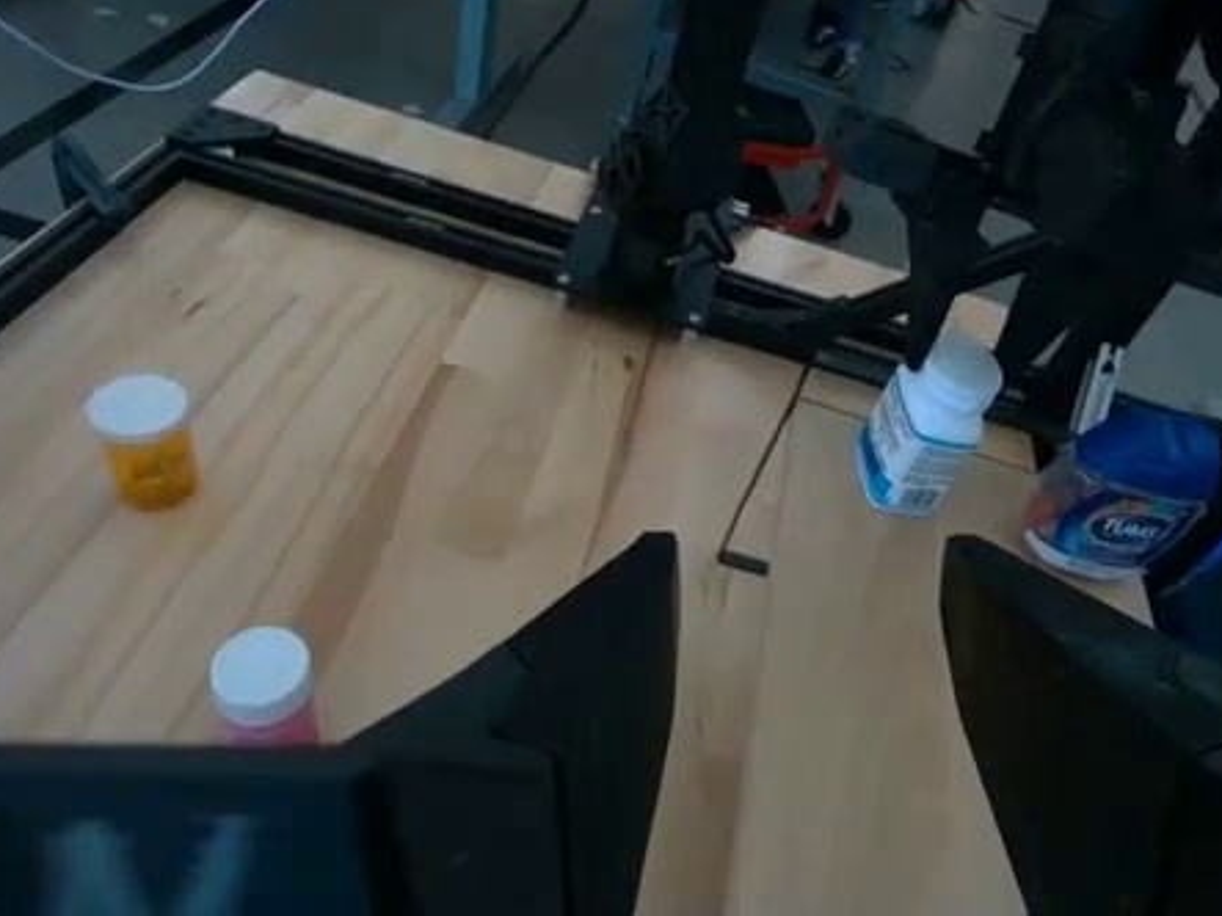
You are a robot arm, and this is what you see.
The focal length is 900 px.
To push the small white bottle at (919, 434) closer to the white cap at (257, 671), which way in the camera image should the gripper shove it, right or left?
Left

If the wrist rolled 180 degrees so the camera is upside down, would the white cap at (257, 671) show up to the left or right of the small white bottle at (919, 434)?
Right

